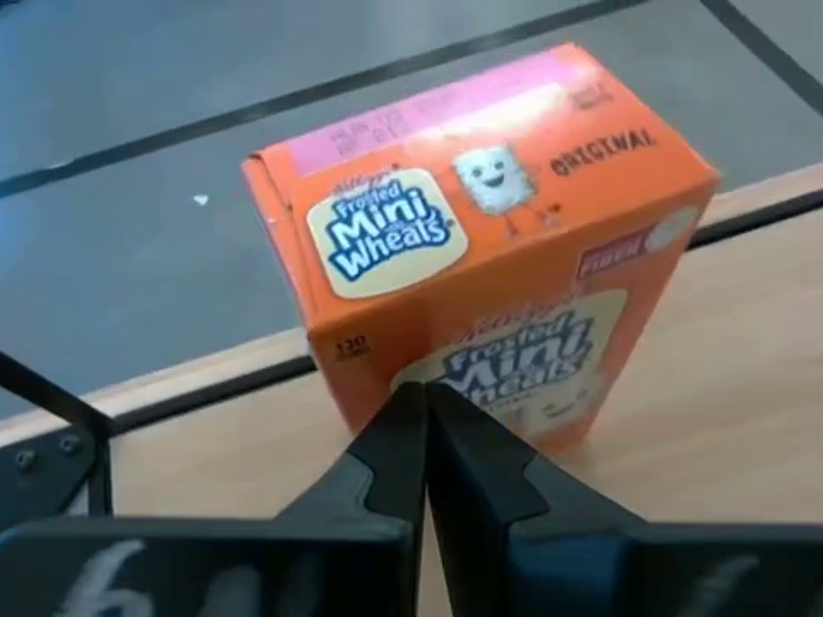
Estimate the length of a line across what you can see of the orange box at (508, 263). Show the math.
Real size ~ 6.5 cm
Endpoints: (309, 335), (713, 189)
Apparent size = sqrt((713 - 309)**2 + (335 - 189)**2) = 430 px
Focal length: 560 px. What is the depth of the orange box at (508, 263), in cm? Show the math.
Distance = focal length * real size / apparent size = 560 * 6.5 / 430 = 8.5 cm
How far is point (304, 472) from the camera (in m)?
0.188
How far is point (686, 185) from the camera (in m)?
0.082
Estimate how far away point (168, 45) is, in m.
1.851
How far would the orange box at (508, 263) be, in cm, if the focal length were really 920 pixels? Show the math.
Distance = focal length * real size / apparent size = 920 * 6.5 / 430 = 13.9 cm
